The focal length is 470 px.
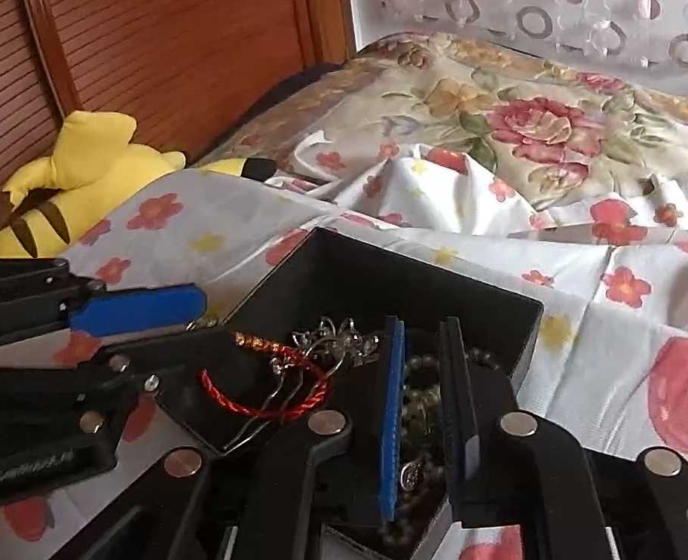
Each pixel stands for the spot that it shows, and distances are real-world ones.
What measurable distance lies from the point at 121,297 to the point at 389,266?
0.128 metres

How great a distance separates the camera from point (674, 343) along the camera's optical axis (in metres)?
0.215

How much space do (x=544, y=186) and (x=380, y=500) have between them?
0.775 m

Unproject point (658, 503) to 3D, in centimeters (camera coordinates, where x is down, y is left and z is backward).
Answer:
(3.8, -4.7, -5.4)

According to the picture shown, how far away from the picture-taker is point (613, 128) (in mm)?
840

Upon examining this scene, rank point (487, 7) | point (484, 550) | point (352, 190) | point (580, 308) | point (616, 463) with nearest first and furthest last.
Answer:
point (616, 463), point (484, 550), point (580, 308), point (352, 190), point (487, 7)

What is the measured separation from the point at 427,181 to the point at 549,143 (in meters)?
0.358

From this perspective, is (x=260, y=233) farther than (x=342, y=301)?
Yes

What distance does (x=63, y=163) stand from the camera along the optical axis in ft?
1.930

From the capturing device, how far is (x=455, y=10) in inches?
69.10

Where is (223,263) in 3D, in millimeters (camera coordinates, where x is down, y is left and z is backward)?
(-10, 90, -337)

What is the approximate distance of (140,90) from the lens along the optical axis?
0.845m

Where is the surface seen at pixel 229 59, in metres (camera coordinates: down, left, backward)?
(-0.514, 0.293, -1.006)

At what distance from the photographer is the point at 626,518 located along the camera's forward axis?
0.062 meters

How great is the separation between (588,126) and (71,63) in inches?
41.91

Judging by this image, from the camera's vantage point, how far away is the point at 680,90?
139.8 centimetres

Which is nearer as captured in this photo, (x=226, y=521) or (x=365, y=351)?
(x=226, y=521)

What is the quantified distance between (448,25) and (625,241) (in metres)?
1.747

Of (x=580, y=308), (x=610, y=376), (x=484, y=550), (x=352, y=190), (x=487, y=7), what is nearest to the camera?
(x=484, y=550)

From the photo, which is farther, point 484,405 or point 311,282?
point 311,282

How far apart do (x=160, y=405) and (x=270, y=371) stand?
0.215ft

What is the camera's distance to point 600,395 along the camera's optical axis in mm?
210

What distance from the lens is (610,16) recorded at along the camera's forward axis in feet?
4.527
